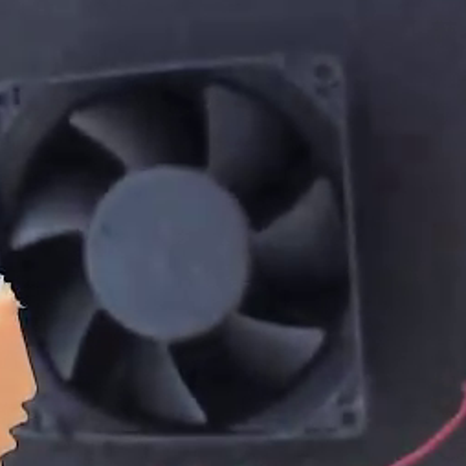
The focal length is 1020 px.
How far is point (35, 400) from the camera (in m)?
0.237
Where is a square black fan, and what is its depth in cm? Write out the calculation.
Location: (173, 246)
Endpoints: (162, 66), (187, 440)
Apparent span = √((187 - 162)² + (440 - 66)²) = 375 px
True span ≈ 9.1 cm
Distance from the camera = focal length × true span / apparent span = 1020 × 9.1 / 375 = 24.8 cm
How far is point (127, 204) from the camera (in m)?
0.239
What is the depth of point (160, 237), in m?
0.238
